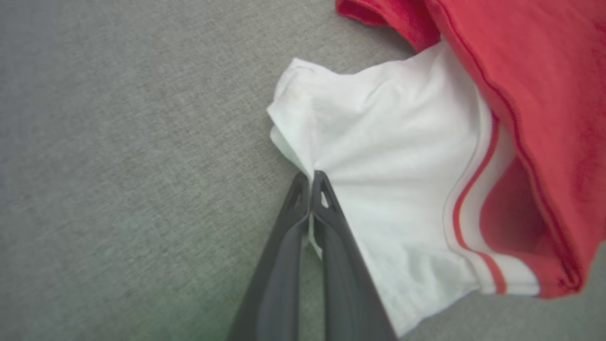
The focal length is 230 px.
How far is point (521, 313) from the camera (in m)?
0.105
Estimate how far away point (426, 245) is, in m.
0.098
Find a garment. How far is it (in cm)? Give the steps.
Pixel: (390, 126)
Opposite edges: (349, 74), (489, 292)
Apparent size = √((489 - 349)² + (292 - 74)²) = 259 px
Physical size ≈ 11.4 cm
Depth = focal length × physical size / apparent size = 230 × 11.4 / 259 = 10.1 cm
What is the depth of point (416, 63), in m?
0.125
